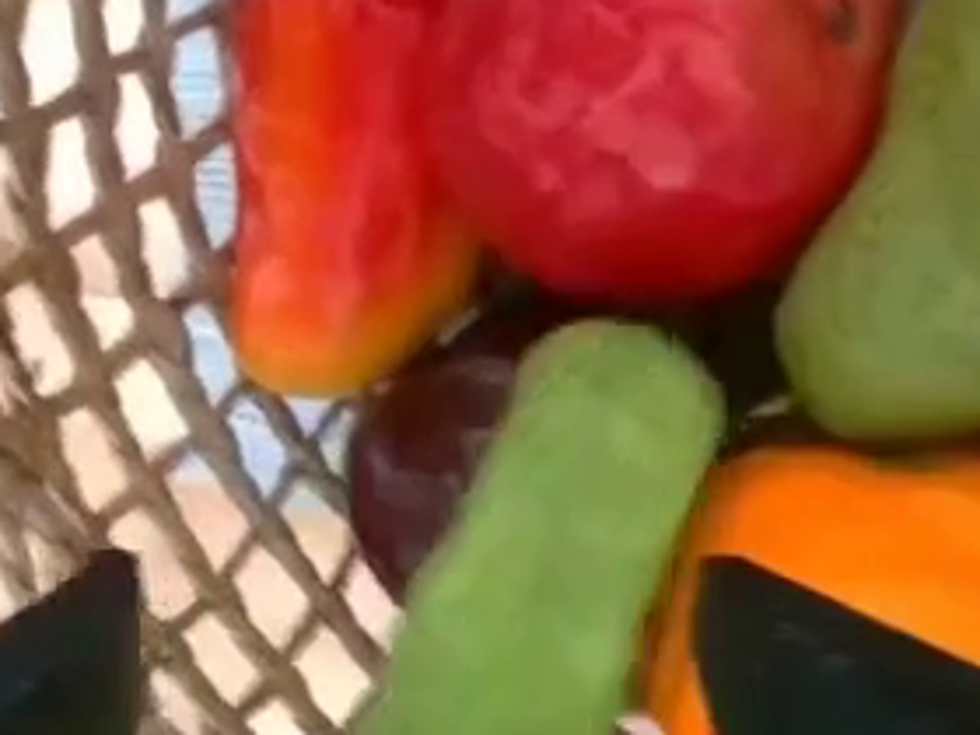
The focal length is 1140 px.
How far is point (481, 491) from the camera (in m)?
0.173
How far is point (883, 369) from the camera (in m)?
0.170
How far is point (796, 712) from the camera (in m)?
0.087
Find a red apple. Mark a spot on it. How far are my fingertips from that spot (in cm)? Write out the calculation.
Where the fingertips would meet: pixel (437, 598), depth ≈ 10.9 cm
Red apple: pixel (666, 26), depth ≈ 17.1 cm
Ahead = object depth - fingertip depth = 17.1 - 10.9 = 6.2 cm
Right of the fingertips ≈ 4.1 cm
Down from the fingertips ≈ -7.6 cm
Straight-line distance = √(ahead² + right² + down²) = √(6.2² + 4.1² + (-7.6)²) = 10.6 cm
